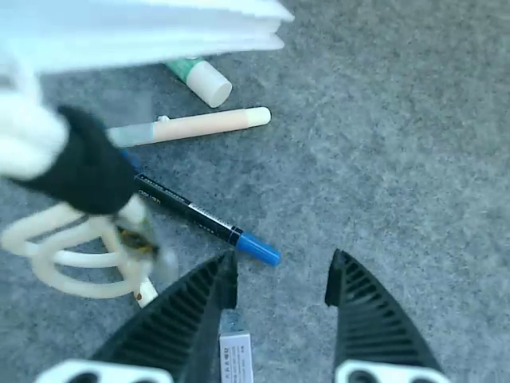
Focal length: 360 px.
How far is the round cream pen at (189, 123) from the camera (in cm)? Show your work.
Actual size ~ 1.3 cm
Edge pixels: (188, 116), (191, 136)
Size in pixels = sqrt((191 - 188)**2 + (136 - 116)**2) = 20 px
Distance = focal length * actual size / size in pixels = 360 * 1.3 / 20 = 23.4 cm
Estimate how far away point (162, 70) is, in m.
0.25
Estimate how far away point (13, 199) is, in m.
0.22
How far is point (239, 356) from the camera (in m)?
0.18
